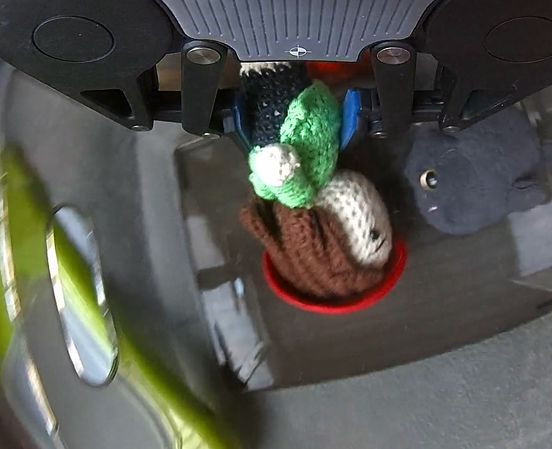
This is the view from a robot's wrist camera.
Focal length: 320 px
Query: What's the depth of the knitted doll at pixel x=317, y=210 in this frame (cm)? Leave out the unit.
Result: 13.1
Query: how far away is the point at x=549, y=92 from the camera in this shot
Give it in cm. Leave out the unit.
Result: 19.1
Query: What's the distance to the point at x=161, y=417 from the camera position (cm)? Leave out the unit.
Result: 20.6
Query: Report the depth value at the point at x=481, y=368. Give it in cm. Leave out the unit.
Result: 19.5
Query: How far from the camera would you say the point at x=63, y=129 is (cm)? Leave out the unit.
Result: 26.3
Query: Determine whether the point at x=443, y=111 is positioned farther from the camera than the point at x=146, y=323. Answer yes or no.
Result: No
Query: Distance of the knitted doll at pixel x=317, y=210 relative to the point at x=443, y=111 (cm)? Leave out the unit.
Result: 6.6
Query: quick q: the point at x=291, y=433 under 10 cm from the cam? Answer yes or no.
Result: No
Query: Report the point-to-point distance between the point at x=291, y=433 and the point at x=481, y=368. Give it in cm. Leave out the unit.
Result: 16.1
